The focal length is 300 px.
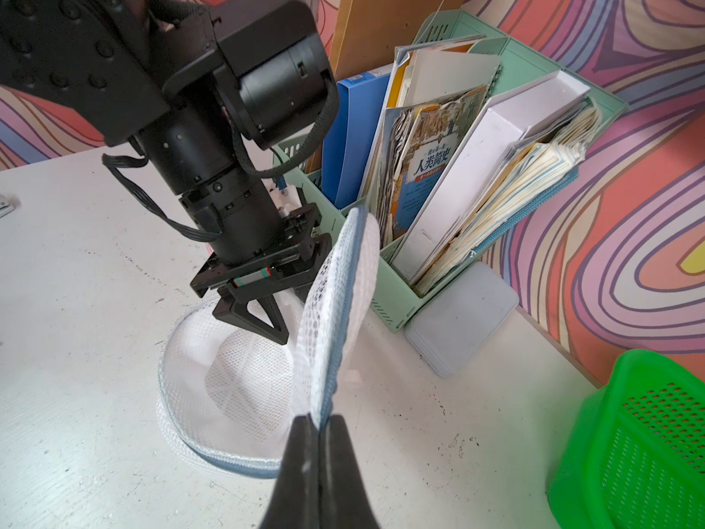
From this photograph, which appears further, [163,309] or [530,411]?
[530,411]

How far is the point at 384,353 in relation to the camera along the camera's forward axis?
0.426 m

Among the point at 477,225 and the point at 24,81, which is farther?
the point at 477,225

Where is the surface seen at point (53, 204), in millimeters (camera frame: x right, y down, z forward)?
(-455, -85, 408)

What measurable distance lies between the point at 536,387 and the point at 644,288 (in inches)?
7.42

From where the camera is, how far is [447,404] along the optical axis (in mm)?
413

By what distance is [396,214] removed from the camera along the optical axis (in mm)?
431

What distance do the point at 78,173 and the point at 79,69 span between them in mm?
477

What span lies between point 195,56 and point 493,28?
43.9 centimetres

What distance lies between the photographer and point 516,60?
422 mm

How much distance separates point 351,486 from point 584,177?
1.689ft

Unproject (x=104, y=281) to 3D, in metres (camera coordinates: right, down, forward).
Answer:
(-0.338, 0.021, 0.371)

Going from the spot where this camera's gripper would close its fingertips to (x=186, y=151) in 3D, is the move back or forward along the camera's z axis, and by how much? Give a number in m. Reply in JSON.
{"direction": "forward", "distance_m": 0.078}

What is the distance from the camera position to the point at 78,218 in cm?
40.7

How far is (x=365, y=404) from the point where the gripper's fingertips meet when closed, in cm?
31.0

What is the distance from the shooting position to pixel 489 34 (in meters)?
0.430

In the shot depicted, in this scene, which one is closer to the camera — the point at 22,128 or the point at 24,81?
the point at 24,81

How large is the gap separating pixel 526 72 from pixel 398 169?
0.224 metres

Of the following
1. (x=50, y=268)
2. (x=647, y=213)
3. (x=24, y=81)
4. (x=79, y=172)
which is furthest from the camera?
(x=79, y=172)

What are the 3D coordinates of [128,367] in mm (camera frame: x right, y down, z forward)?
(-266, 114, 326)

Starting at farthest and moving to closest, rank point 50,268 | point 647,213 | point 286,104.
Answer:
point 647,213 > point 50,268 > point 286,104

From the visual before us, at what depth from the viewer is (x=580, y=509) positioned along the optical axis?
1.060ft

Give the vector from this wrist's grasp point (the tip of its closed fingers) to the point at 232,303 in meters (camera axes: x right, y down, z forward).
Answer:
(-0.088, -0.021, 0.133)

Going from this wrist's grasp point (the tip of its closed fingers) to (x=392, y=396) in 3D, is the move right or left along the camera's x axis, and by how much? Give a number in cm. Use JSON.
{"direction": "right", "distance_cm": 5.9}

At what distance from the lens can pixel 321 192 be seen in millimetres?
441

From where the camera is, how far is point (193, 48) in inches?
5.92

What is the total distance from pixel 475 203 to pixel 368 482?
30.7 cm
